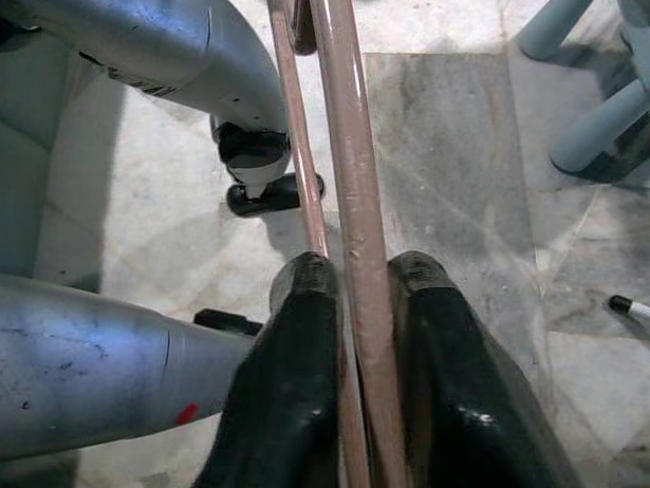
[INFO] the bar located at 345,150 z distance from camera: 3.0 in.
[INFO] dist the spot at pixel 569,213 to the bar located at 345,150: 36.1 in.
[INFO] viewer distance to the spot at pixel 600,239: 33.2 in.
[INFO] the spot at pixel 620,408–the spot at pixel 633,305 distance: 7.5 in.
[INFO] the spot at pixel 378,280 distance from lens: 3.0 in.
